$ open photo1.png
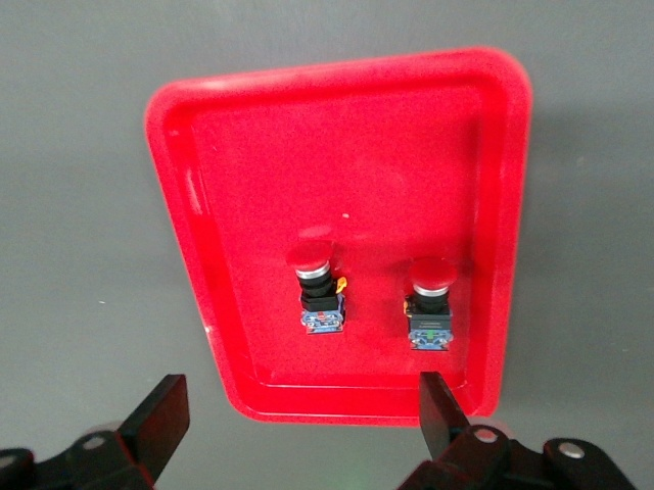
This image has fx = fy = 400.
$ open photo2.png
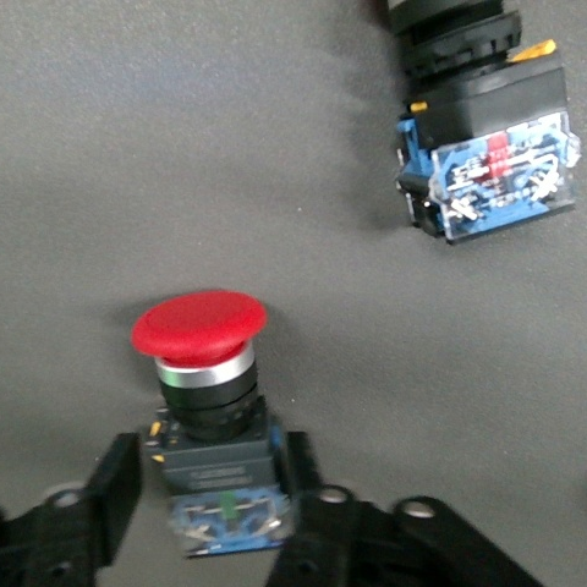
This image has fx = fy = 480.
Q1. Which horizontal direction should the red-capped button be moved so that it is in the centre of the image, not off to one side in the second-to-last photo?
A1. left

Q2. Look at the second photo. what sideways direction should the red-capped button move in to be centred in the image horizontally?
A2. right

